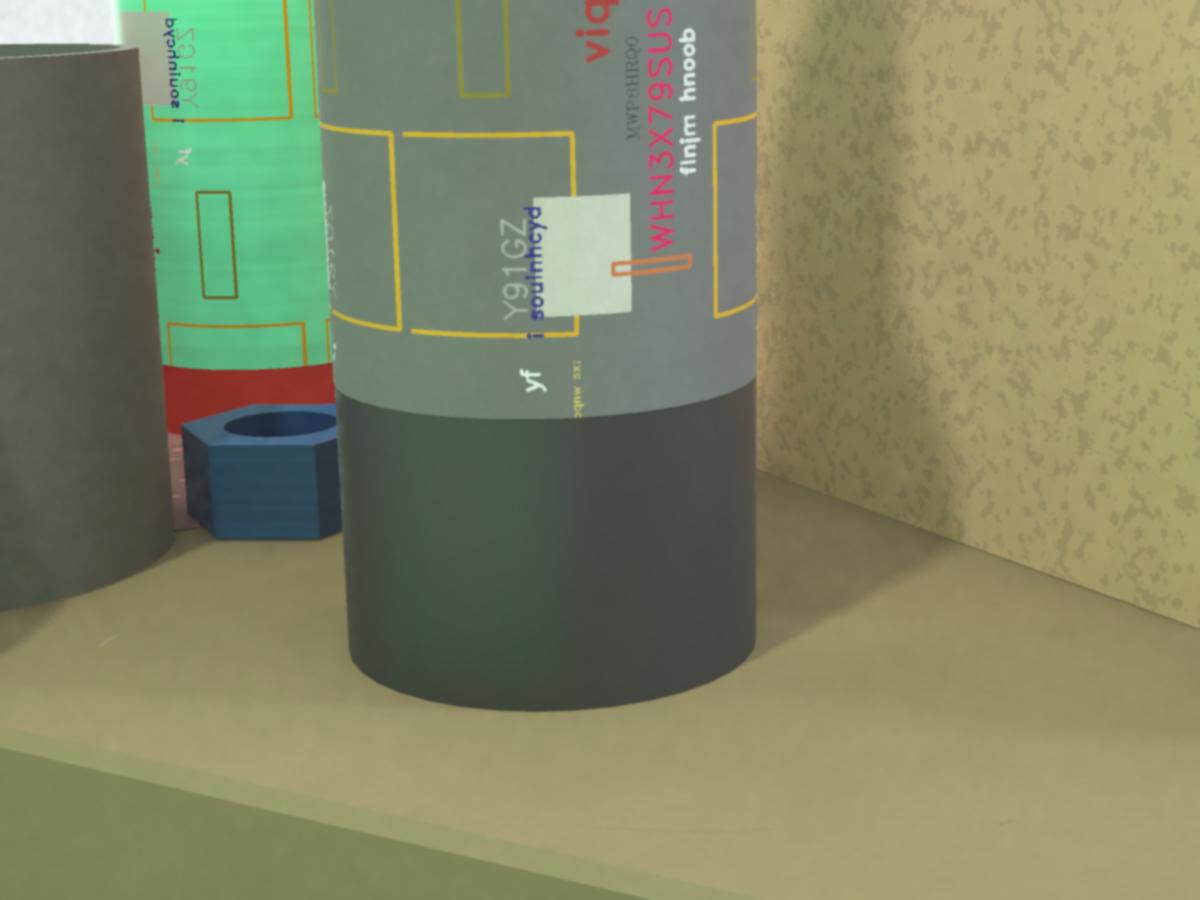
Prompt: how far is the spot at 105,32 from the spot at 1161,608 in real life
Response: 451cm

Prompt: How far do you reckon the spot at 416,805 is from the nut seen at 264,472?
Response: 12cm

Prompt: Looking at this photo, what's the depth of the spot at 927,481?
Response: 34cm

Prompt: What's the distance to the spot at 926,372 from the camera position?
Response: 33cm

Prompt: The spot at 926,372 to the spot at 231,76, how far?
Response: 16cm

